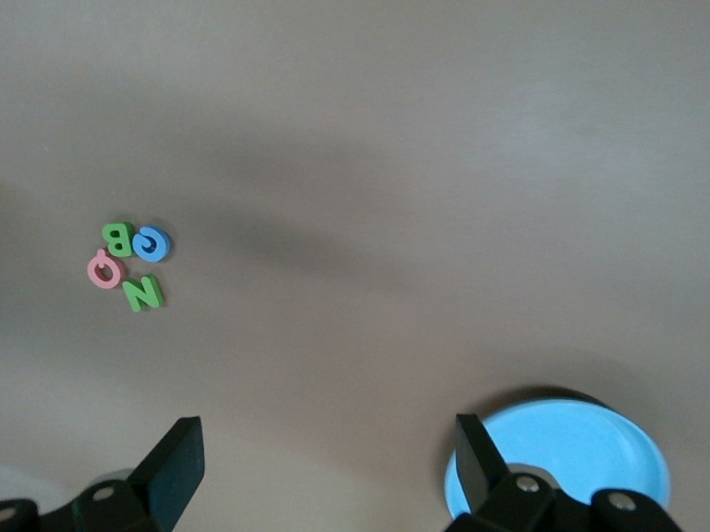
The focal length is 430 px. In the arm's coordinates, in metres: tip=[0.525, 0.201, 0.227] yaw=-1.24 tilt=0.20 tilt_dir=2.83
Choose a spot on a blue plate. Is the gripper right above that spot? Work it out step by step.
Blue plate: pixel (592, 449)
Spot straight below the gripper: (373, 265)
Offset right in the image ≈ 0.211 m
Offset up in the image ≈ -0.178 m
Image right, in the arm's axes = (cos(yaw), sin(yaw)) = (cos(-1.24), sin(-1.24)) = (0.325, -0.946)
Image up, in the arm's axes = (-sin(yaw), cos(yaw)) = (0.946, 0.325)
Move = offset right × image right + offset up × image up = 0.211 × (0.325, -0.946) + (-0.178) × (0.946, 0.325) = (-0.100, -0.257) m
Goal = tip + move = (0.525, 0.201) + (-0.100, -0.257) = (0.425, -0.056) m
Length of the move = √((-0.100)² + (-0.257)²) = 0.276 m
Lined up (within 0.02 m)? 0.276 ≥ 0.02, so no
